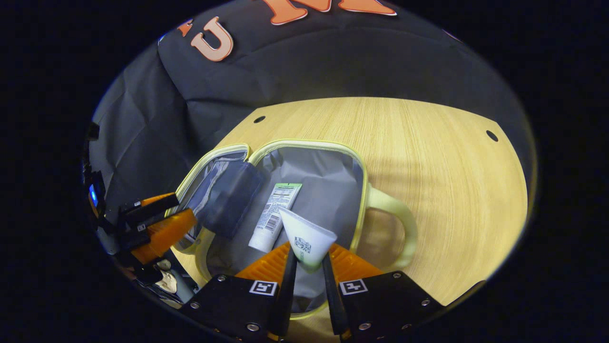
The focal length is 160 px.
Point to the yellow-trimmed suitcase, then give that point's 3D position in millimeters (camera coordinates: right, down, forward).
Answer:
(304, 144), at (-3, -60, 249)

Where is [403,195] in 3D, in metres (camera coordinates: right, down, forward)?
(0.155, 0.035, 0.207)

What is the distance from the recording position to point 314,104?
48.3 centimetres

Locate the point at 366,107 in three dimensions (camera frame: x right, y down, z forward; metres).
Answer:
(0.177, -0.230, 0.382)

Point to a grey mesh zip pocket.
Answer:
(223, 190)

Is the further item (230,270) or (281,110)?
(281,110)

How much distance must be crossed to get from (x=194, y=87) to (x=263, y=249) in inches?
36.34

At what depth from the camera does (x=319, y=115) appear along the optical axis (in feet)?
1.390

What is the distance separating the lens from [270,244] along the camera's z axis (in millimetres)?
204

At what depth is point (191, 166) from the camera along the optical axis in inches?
30.74

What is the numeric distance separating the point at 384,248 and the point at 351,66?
49.1cm

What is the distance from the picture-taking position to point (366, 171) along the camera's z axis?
174 mm

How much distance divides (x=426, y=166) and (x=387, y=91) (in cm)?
30.1

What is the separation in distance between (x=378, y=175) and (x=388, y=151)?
0.070m

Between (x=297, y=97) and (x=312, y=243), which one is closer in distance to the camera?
(x=312, y=243)

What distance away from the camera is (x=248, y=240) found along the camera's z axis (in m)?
0.222

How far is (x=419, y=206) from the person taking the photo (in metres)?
0.185

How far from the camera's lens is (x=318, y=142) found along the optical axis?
0.772 feet

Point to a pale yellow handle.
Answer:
(410, 228)

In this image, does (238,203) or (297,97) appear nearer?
(238,203)
